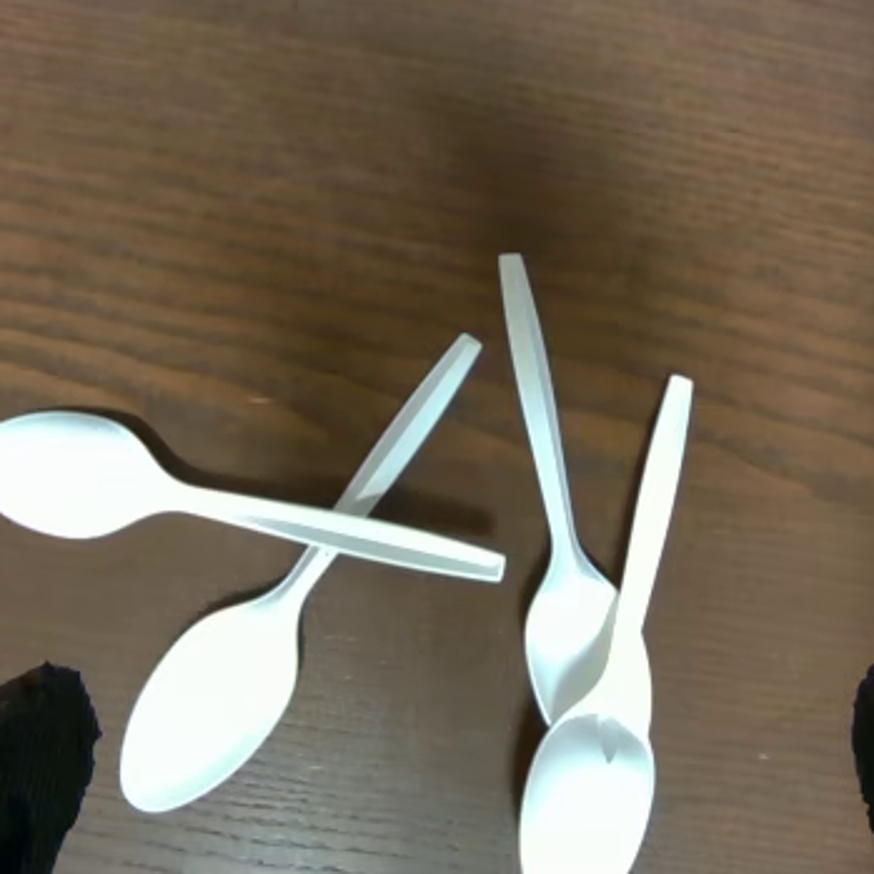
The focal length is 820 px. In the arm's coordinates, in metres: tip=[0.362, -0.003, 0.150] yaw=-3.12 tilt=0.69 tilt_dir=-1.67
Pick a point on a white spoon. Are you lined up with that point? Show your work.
White spoon: pixel (216, 694)
Where the gripper would land if lowered vertically: (410, 650)
Error right in the picture ≈ -0.056 m
Error up in the picture ≈ -0.012 m
Picture right, in the arm's axes = (cos(yaw), sin(yaw)) = (cos(-3.12), sin(-3.12)) = (-1.000, -0.022)
Picture up, in the arm's axes = (-sin(yaw), cos(yaw)) = (0.022, -1.000)
Move = error right × picture right + error up × picture up = -0.056 × (-1.000, -0.022) + (-0.012) × (0.022, -1.000) = (0.056, 0.013) m
Goal = tip + move = (0.362, -0.003) + (0.056, 0.013) = (0.418, 0.010) m
Distance to move = √(0.056² + 0.013²) = 0.057 m
Lined up (within 0.02 m)? 0.057 ≥ 0.02, so no
